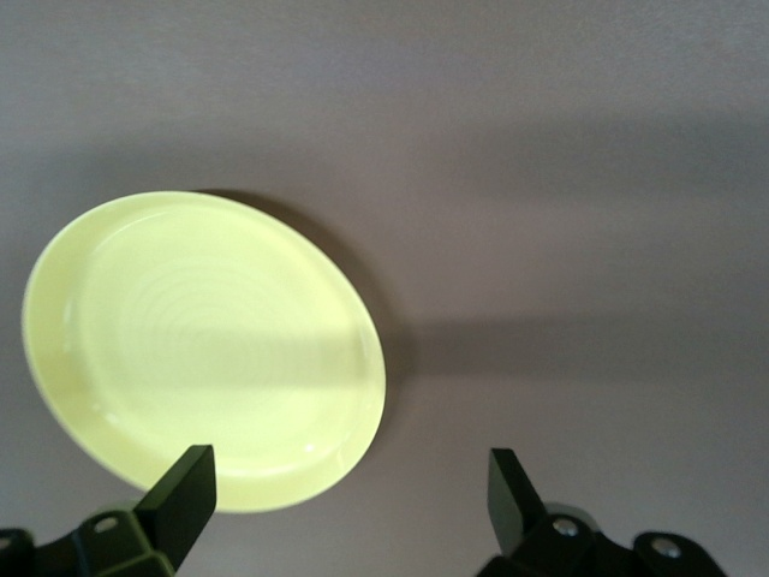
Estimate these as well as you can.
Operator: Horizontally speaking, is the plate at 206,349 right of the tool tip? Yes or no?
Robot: no
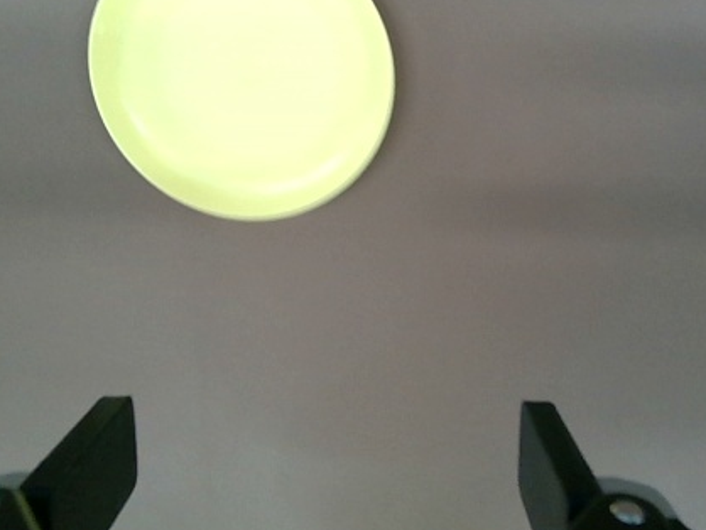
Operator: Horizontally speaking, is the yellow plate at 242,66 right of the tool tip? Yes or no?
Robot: no
